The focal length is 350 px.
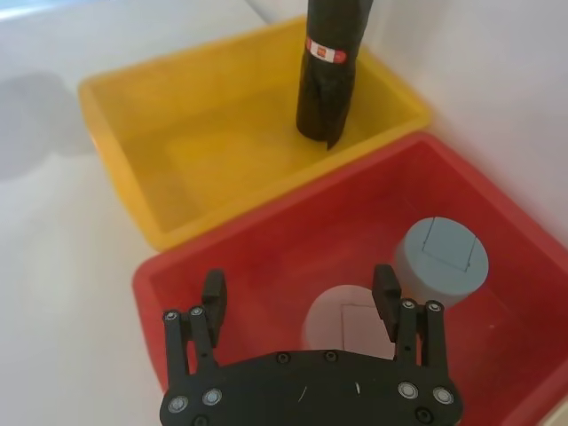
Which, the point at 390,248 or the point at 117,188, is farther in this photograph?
the point at 390,248

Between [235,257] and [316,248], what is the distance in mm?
74

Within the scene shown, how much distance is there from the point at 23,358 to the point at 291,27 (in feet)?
1.16

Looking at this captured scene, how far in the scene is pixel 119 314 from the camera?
0.26 m

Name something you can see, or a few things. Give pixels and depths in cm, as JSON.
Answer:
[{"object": "grey-lidded jar", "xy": [441, 251], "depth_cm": 19.9}, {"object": "pale jar", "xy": [342, 318], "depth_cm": 17.7}]

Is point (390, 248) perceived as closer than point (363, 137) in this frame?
Yes

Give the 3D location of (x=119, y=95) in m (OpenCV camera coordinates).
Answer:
(-0.144, -0.102, 0.300)

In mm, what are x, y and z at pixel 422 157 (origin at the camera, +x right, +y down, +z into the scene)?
(107, -43, 273)

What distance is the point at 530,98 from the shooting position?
221 millimetres

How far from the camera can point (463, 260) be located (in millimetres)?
196

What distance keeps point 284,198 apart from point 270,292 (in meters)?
0.08

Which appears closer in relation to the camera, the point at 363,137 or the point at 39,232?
the point at 39,232

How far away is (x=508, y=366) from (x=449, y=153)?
0.15 metres

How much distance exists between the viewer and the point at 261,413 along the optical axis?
0.325ft

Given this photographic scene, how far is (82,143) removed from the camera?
13.33 inches

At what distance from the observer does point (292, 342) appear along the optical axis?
0.25 metres

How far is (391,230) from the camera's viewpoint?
29.5cm

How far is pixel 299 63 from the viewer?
37.1 centimetres
